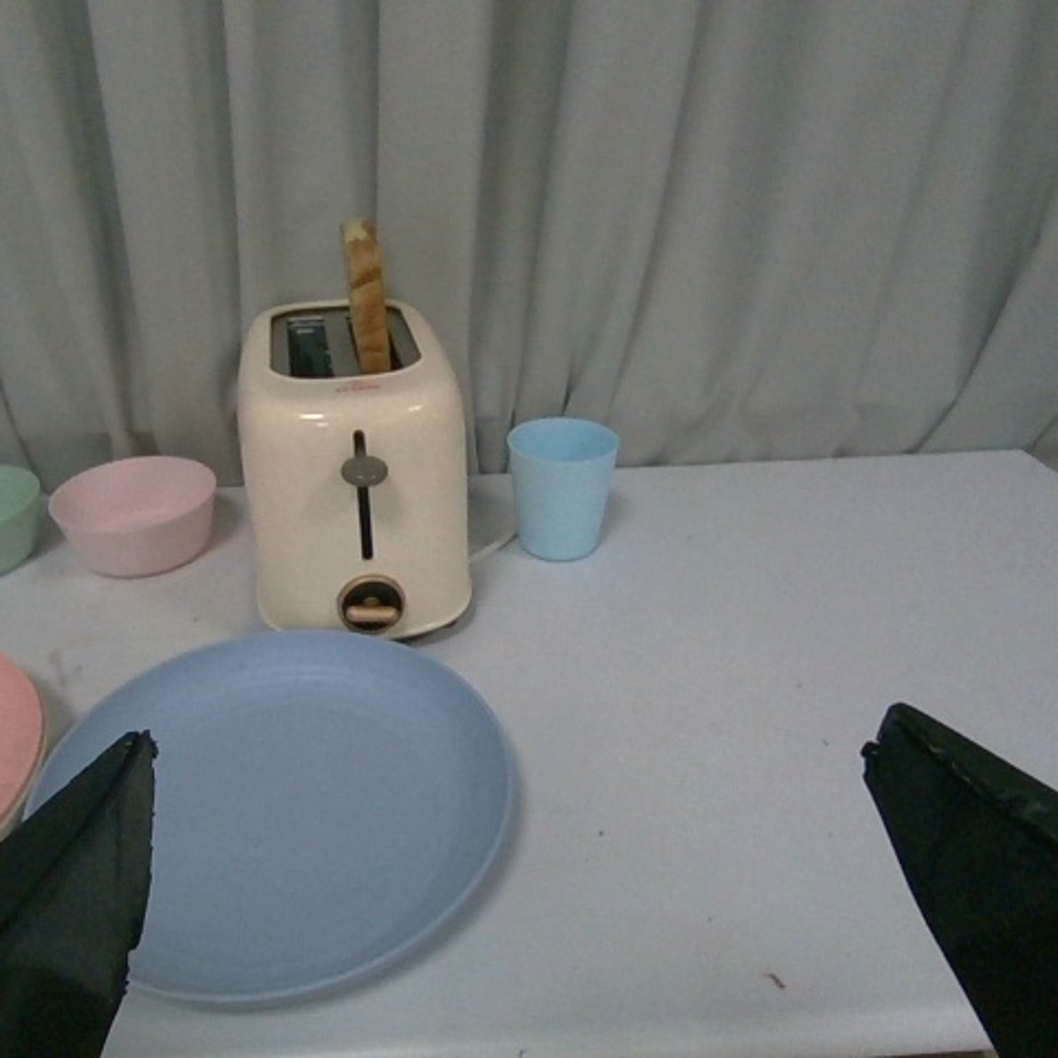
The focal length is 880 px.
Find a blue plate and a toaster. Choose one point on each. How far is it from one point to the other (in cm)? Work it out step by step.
Blue plate: pixel (333, 776), depth ≈ 44.9 cm
Toaster: pixel (353, 452), depth ≈ 47.6 cm
Offset in the image plane ≈ 16.8 cm
Depth offset = 47.6 − 44.9 = 2.7 cm
Distance = √(offset in the image plane² + depth offset²) = √(16.8² + 2.7²) = 17.0 cm
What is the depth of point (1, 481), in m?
0.69
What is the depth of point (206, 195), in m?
0.60
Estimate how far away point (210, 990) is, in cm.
34.6
